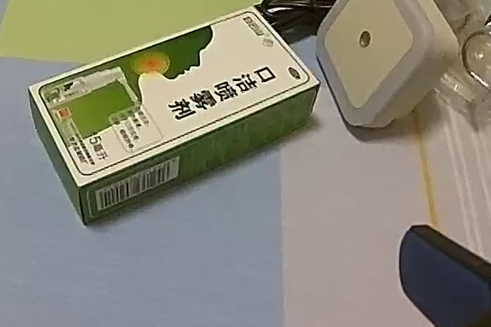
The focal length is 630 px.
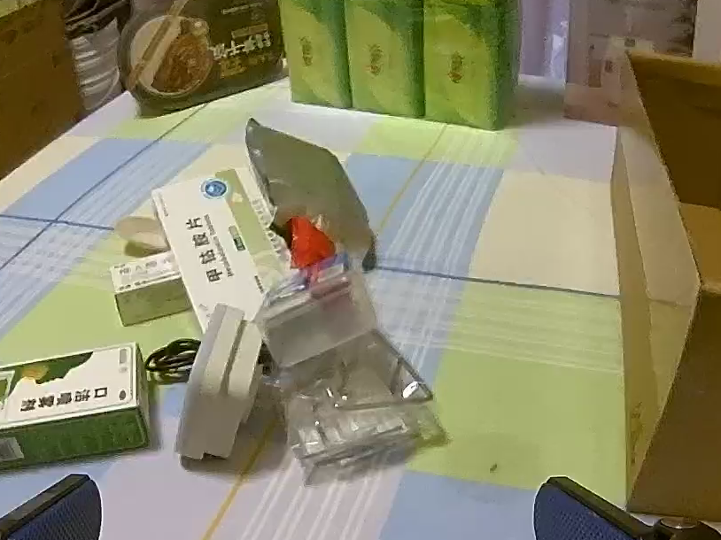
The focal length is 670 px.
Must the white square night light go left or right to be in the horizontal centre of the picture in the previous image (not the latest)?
Left
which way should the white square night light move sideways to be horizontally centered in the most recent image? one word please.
Right
